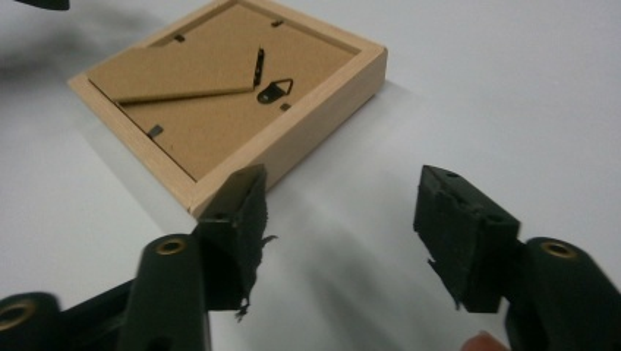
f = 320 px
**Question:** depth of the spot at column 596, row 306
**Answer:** 52 mm.

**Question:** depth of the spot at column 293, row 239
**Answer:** 136 mm.

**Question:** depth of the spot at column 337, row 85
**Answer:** 144 mm.

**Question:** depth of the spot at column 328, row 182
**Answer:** 151 mm.

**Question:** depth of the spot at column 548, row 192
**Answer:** 137 mm.

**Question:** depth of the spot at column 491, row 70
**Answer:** 185 mm.

